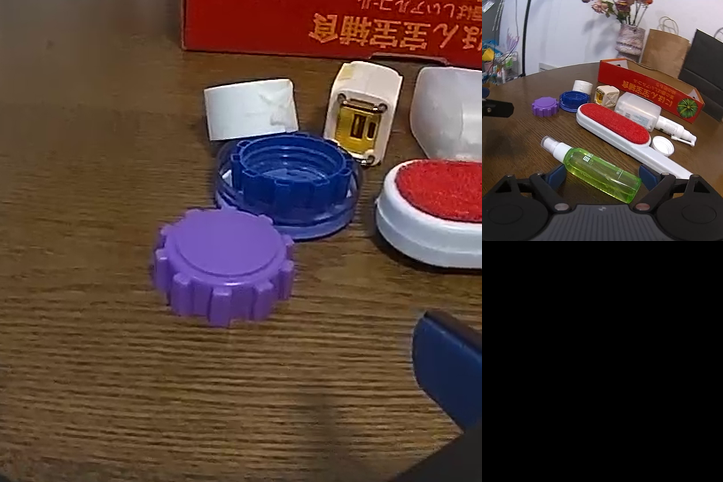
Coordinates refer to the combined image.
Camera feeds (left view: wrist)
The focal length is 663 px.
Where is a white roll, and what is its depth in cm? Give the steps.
Location: (251, 110)
Endpoints: (205, 116), (295, 103)
Size in the image = √((295 − 205)² + (116 − 103)²) = 91 px
True size ≈ 4.4 cm
Distance = focal length × true size / size in the image = 663 × 4.4 / 91 = 32.1 cm
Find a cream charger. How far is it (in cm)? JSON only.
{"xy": [363, 114], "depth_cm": 32.0}
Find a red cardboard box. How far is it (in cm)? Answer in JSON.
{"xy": [385, 11], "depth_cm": 43.0}
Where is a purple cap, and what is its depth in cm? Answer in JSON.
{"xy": [222, 251], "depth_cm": 24.1}
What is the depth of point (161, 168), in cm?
32.2
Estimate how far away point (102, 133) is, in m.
0.35
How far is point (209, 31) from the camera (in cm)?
44.0
